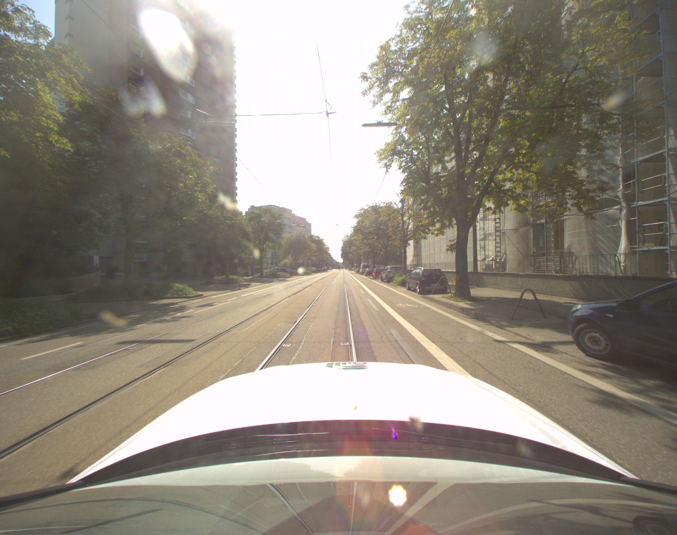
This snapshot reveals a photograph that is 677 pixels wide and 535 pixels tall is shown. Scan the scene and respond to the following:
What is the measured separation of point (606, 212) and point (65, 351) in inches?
817

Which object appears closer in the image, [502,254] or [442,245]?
[502,254]

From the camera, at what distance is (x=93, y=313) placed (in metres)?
9.30

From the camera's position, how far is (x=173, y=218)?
610 inches

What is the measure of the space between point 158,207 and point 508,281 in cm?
1886

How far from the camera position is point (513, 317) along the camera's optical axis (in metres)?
7.25

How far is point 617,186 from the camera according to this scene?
489 inches

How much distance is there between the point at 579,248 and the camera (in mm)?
14488

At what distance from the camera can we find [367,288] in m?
18.0

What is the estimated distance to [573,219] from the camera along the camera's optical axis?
16557 millimetres

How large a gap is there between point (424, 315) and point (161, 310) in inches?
398

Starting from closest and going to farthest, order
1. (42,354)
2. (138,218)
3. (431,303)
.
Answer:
(42,354) → (431,303) → (138,218)

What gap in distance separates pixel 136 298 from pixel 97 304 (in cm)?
150

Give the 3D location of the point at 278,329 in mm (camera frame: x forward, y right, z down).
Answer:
(6358, -1614, 1561)

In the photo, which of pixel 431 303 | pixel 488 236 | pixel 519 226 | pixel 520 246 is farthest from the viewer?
pixel 488 236

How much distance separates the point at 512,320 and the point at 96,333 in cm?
1099

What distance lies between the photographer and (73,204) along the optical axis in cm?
975

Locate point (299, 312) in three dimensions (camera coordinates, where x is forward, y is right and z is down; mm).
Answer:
(8709, -1501, 1563)

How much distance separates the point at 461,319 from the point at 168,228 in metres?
17.1

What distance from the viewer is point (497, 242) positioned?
19.0 metres

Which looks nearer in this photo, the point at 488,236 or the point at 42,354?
the point at 42,354

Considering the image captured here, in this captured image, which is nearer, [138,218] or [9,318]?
[9,318]

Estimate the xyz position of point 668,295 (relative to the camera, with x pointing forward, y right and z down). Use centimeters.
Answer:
(346, 444, 39)
